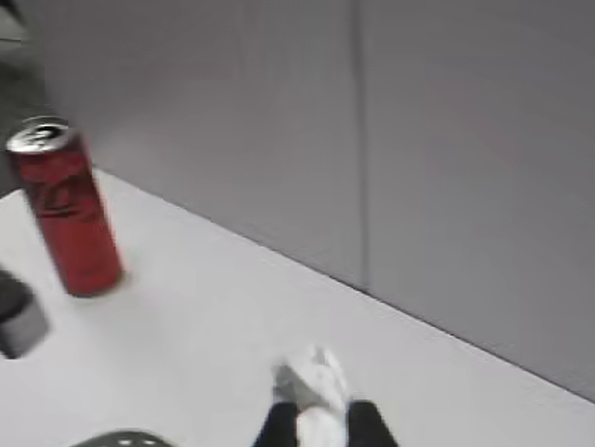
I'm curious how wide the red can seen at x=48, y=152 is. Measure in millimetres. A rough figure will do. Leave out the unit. 50
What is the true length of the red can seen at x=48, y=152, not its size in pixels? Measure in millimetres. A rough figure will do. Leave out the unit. 148
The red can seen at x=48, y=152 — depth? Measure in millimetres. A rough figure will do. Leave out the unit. 528
